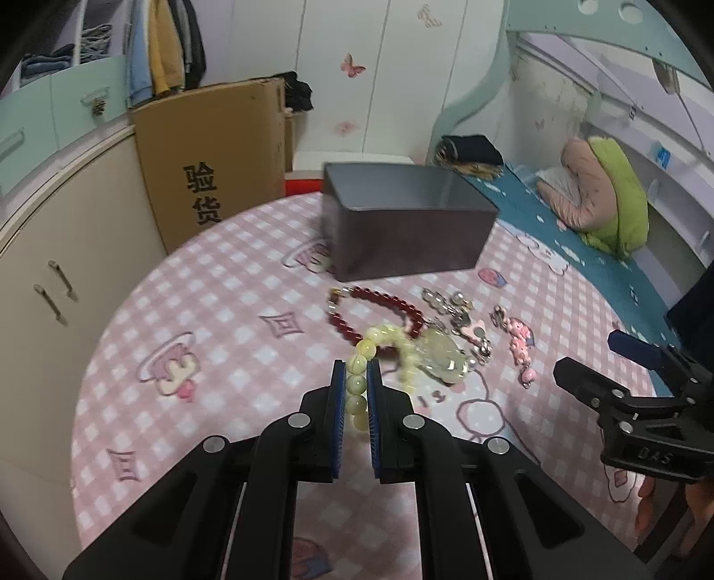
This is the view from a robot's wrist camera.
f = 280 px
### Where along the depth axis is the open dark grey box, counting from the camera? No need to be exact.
8 inches

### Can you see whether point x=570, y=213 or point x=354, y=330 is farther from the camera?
Point x=570, y=213

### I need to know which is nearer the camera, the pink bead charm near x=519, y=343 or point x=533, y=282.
The pink bead charm near x=519, y=343

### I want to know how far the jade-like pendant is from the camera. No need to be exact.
7 inches

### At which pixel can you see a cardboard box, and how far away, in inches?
x=210, y=156, 25 inches

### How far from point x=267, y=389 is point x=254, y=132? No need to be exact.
29 inches

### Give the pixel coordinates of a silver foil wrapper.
Not in this picture

